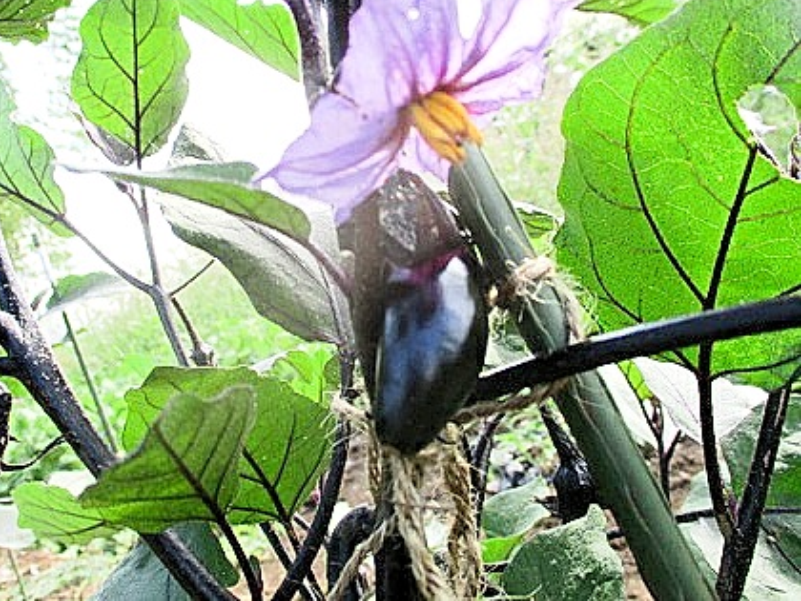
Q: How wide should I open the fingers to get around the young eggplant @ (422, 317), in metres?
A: Around 0.025 metres, I'd say.
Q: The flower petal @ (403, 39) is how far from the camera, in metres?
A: 0.323 metres from the camera.
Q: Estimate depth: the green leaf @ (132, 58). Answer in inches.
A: Approximately 21.1 inches.
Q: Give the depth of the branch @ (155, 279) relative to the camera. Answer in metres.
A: Its depth is about 0.559 metres.
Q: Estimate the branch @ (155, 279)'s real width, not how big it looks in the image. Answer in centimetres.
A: That'd be about 0.5 centimetres.
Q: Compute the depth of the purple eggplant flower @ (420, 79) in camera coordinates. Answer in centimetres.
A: 33.5 centimetres, roughly.
